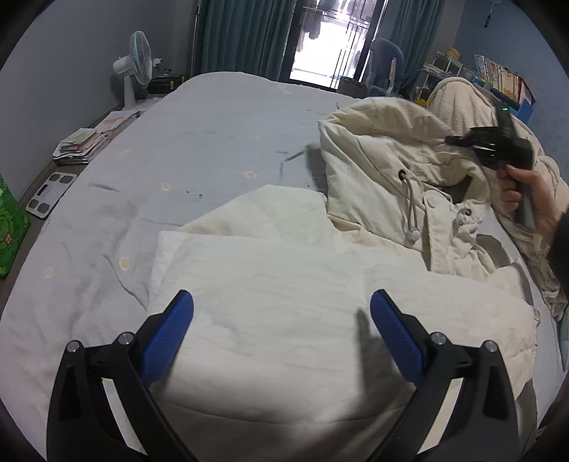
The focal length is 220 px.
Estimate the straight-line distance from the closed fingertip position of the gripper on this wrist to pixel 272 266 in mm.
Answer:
19

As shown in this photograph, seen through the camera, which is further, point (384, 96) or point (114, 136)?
point (384, 96)

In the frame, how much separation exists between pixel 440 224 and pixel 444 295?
11.6 centimetres

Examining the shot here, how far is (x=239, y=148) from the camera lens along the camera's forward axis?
325 mm

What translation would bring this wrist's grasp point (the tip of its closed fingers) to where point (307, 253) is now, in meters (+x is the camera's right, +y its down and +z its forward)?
(0.018, -0.020, 0.027)

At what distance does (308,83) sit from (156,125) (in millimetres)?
2170

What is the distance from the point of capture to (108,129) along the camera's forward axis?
0.848 meters

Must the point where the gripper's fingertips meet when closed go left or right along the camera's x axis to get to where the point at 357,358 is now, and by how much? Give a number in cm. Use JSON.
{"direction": "right", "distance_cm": 4.0}

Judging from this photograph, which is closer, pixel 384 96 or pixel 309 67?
pixel 384 96

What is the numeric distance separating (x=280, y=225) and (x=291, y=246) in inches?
0.97

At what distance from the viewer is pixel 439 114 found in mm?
649

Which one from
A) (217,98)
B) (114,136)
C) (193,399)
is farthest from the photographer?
(114,136)

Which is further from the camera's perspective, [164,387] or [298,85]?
[298,85]

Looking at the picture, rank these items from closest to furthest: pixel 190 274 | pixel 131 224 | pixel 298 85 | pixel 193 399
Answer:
pixel 193 399
pixel 190 274
pixel 131 224
pixel 298 85

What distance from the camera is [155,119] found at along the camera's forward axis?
357 mm

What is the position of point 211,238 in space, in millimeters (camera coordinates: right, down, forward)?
(-55, 4, 162)

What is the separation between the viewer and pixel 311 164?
33.4 centimetres

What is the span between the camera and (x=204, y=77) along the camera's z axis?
0.576m

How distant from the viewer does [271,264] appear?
0.475ft

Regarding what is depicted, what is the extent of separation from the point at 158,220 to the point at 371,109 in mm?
353

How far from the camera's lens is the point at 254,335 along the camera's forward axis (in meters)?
0.103

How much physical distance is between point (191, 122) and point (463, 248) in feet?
1.656

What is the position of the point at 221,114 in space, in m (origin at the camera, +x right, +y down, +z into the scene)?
(-0.131, -0.252, 0.404)

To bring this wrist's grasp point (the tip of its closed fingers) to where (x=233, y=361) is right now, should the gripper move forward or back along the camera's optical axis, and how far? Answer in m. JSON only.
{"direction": "back", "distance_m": 0.040}

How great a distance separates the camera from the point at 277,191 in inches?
7.94

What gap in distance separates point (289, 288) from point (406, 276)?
0.089 metres

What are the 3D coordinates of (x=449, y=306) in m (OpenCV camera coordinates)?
(0.123, 0.055, 0.120)
